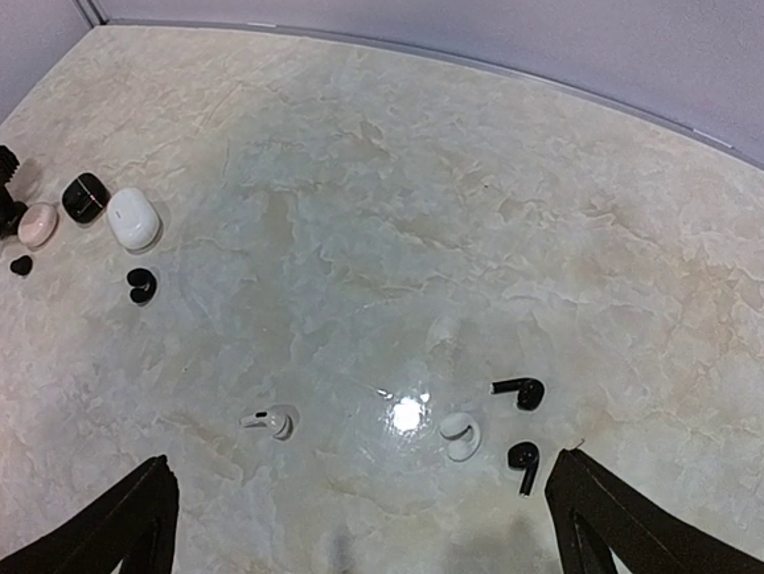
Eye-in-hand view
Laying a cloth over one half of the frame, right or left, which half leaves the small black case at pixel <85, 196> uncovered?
Right.

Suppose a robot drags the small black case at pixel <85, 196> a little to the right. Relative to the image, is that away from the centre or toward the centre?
Toward the centre.

